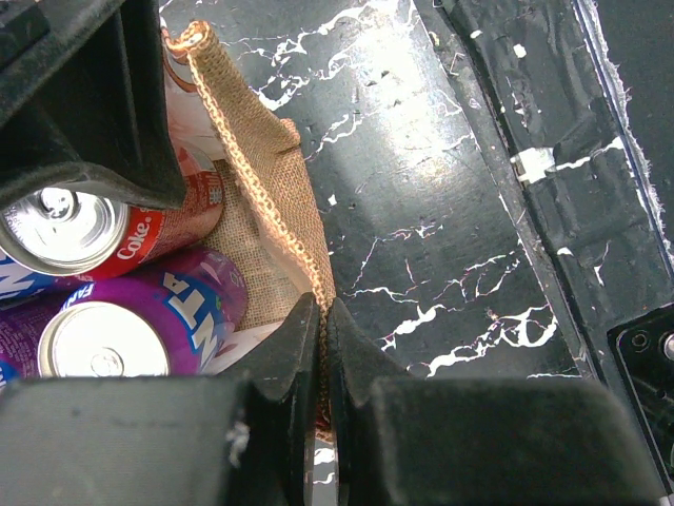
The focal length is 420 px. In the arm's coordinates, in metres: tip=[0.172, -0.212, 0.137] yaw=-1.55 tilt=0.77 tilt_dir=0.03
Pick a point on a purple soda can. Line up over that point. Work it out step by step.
Purple soda can: pixel (158, 320)
Spot straight below the gripper: (329, 265)
Offset right in the picture ≈ -0.066 m
Offset up in the picture ≈ -0.009 m
Picture right, in the arm's axes = (cos(yaw), sin(yaw)) = (cos(-1.55), sin(-1.55)) = (0.021, -1.000)
Picture up, in the arm's axes = (-sin(yaw), cos(yaw)) = (1.000, 0.021)
Move = offset right * picture right + offset up * picture up = -0.066 * (0.021, -1.000) + (-0.009) * (1.000, 0.021) = (-0.010, 0.066) m
New position = tip + move = (0.172, -0.212) + (-0.010, 0.066) = (0.162, -0.146) m
Distance to move = sqrt((-0.010)^2 + 0.066^2) = 0.067 m
Lined up to begin with (within 0.02 m)? 0.067 >= 0.02, so no
